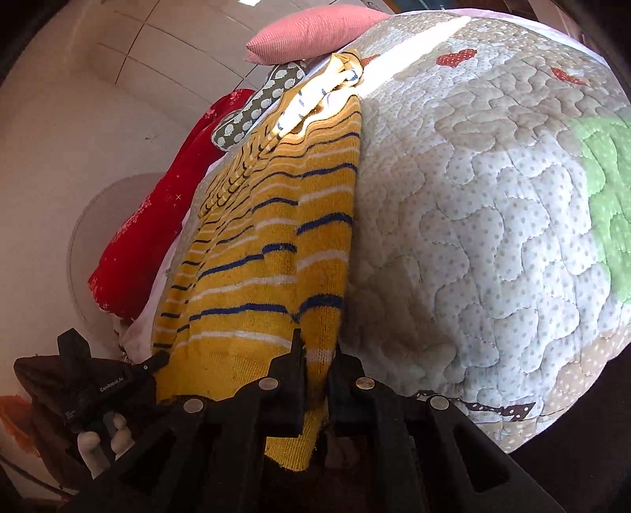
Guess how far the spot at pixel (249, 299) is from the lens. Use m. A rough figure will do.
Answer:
0.18 metres
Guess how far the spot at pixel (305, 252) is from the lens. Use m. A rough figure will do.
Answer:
0.14 metres
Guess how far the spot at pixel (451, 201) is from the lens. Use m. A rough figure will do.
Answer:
0.09 metres
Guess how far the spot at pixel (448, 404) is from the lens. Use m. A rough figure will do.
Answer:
0.06 metres
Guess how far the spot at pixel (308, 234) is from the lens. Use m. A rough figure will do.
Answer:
0.14 metres
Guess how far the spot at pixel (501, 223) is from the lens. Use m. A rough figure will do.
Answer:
0.08 metres
